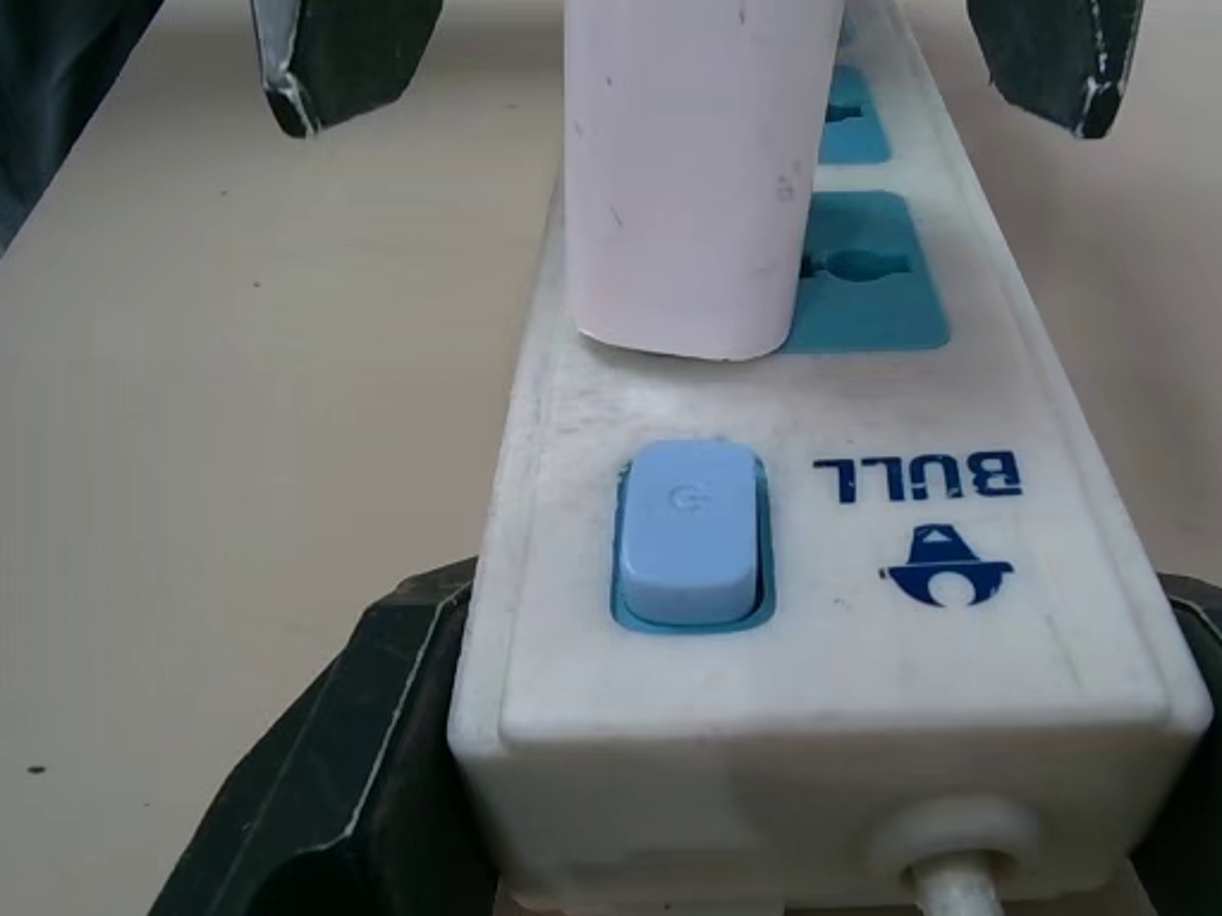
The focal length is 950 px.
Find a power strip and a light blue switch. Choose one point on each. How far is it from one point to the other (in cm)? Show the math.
Power strip: at (962, 675), depth: about 6.8 cm
Light blue switch: at (687, 570), depth: about 7.1 cm
Offset in the image plane: about 2.1 cm
Depth offset = 7.1 - 6.8 = 0.3 cm
Straight-line distance = sqrt(offset in the image plane^2 + depth offset^2) = sqrt(2.1^2 + 0.3^2) = 2.1 cm
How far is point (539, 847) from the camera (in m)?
0.073
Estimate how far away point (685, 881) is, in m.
0.077
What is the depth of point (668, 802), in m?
0.070
